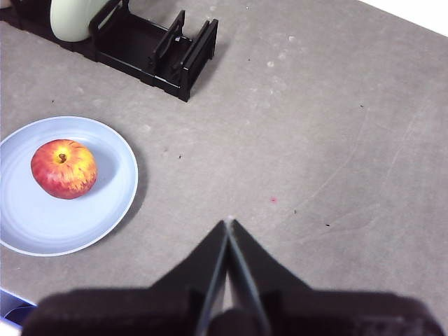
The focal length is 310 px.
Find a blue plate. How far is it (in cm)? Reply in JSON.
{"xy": [42, 224], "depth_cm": 41.9}
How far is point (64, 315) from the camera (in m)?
0.052
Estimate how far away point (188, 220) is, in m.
0.456
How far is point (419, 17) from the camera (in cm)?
68.9
